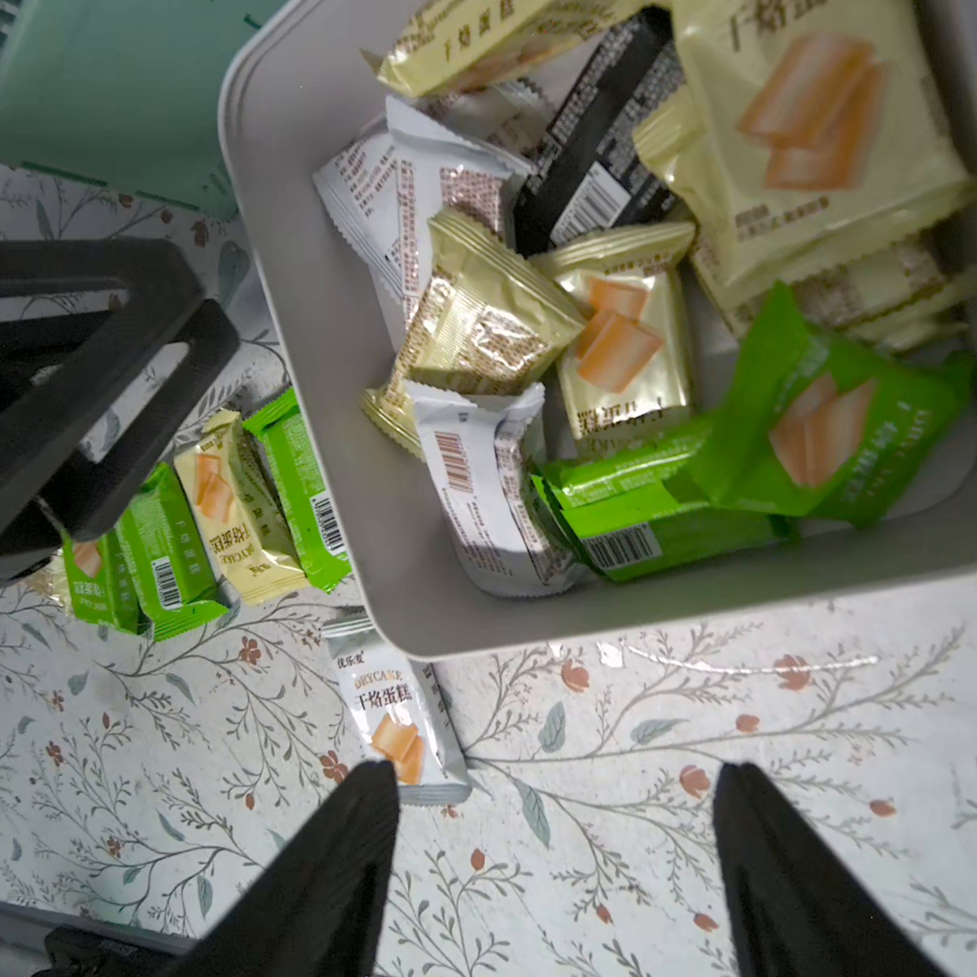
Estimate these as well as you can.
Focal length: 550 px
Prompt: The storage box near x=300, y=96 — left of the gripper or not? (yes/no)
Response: Yes.

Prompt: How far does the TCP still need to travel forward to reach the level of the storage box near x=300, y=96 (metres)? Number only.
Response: 0.154

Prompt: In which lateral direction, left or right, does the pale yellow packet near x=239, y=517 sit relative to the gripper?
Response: left

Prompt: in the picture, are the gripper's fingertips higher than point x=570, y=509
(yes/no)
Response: No.

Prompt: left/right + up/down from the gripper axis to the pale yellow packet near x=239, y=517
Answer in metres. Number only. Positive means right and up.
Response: (-0.153, -0.043)

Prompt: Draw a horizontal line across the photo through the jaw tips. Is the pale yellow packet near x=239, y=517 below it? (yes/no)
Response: No.

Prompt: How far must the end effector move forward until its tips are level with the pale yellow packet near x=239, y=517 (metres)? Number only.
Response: 0.160

